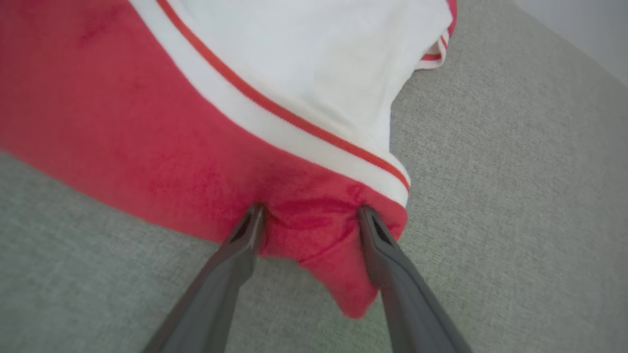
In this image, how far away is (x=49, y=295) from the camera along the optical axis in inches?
3.49

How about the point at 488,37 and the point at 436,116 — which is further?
the point at 488,37

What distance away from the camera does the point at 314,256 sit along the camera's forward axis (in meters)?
0.10

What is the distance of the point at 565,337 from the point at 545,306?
0.02m

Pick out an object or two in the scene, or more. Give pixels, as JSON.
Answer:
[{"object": "white sleeve", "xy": [304, 63]}]

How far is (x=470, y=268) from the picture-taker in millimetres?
122

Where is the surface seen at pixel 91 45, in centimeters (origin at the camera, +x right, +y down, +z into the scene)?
(-9.6, -6.5, 10.0)

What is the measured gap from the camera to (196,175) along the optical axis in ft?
0.33

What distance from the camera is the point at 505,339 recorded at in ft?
0.39

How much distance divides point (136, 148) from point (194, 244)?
0.152ft

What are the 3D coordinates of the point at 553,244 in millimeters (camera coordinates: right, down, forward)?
(142, 29, 138)

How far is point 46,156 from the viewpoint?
9.3 centimetres

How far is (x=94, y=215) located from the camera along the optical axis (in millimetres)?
95

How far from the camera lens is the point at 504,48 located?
0.17 m

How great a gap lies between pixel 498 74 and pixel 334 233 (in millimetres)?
158

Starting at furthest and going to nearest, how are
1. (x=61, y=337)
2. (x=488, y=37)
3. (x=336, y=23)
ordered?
1. (x=488, y=37)
2. (x=336, y=23)
3. (x=61, y=337)

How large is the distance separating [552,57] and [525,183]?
0.12m

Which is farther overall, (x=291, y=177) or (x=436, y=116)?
(x=436, y=116)
